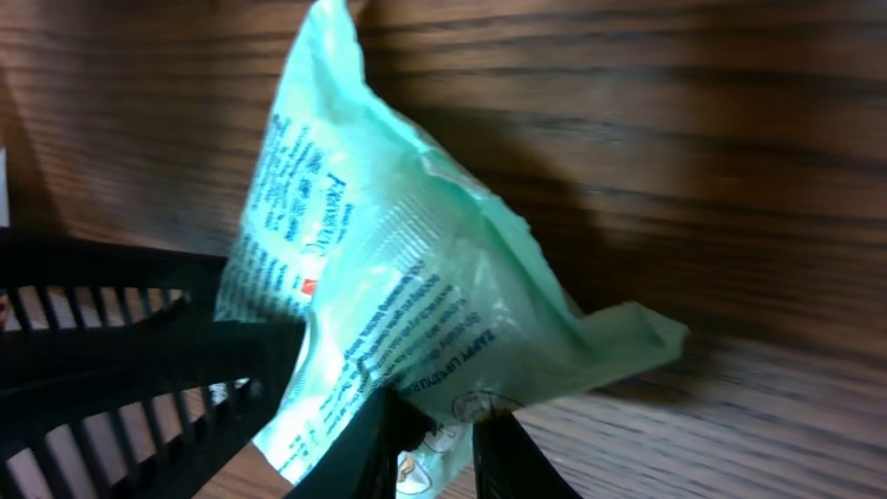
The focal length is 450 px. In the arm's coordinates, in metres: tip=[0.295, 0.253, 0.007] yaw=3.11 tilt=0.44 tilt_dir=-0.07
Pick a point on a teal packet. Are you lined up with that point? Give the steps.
Teal packet: pixel (385, 254)
Going straight down, the gripper lands at: (438, 412)
Error right in the picture ≈ -0.008 m
Error up in the picture ≈ 0.037 m
Picture right, in the arm's axes = (cos(yaw), sin(yaw)) = (cos(3.11), sin(3.11)) = (-1.000, 0.032)
Picture up, in the arm's axes = (-sin(yaw), cos(yaw)) = (-0.032, -1.000)
Move = error right × picture right + error up × picture up = -0.008 × (-1.000, 0.032) + 0.037 × (-0.032, -1.000) = (0.007, -0.037) m
Goal = tip + move = (0.295, 0.253) + (0.007, -0.037) = (0.302, 0.216) m
Length of the move = √(0.007² + (-0.037)²) = 0.038 m
Lined up (within 0.02 m)? 0.038 ≥ 0.02, so no
